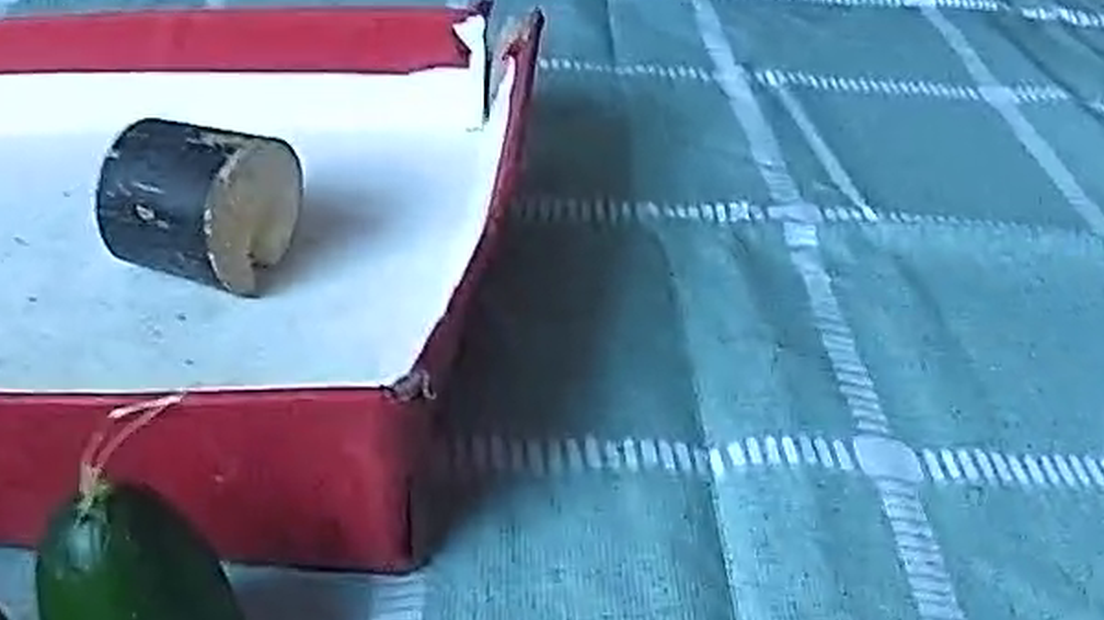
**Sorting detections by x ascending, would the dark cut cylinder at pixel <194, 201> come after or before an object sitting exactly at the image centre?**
before

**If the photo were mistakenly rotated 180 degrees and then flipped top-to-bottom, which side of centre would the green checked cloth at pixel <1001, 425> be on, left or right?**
left

